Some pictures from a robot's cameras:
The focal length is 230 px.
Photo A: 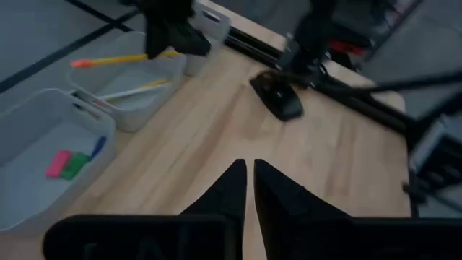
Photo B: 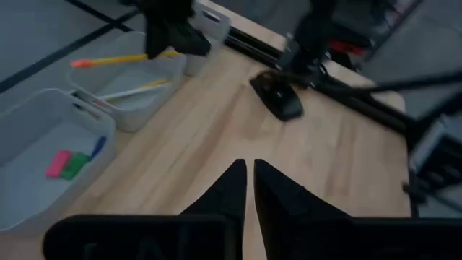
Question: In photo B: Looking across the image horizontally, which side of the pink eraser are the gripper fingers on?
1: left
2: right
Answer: 2

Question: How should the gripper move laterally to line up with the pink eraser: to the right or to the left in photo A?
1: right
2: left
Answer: 2

